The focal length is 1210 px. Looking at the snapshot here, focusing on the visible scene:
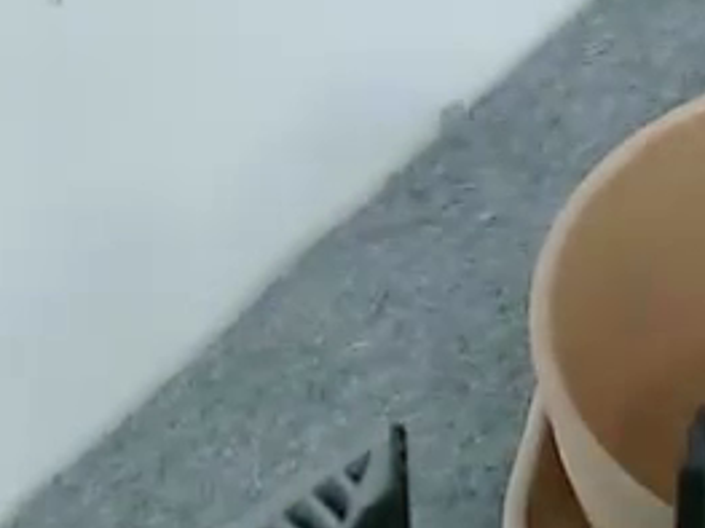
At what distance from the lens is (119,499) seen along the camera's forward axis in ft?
1.265

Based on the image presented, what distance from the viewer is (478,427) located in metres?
0.354

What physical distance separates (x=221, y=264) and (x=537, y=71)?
0.435ft

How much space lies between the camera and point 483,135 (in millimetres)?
427

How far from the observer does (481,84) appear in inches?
18.02

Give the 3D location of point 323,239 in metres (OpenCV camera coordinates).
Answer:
(-0.010, -0.008, 0.423)

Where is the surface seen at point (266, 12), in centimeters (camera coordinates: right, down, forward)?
(-2.6, -7.9, 38.7)

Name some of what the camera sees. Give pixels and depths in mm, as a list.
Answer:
- pale wall [6, 9]: 336 mm

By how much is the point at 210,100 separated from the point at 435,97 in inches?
3.73

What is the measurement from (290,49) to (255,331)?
0.093 m

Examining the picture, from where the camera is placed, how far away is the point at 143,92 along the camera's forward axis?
0.373 metres

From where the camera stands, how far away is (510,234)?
1.296 ft

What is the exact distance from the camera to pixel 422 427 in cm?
36.2

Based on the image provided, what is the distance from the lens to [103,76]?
1.187 ft

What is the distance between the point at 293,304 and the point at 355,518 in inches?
11.81
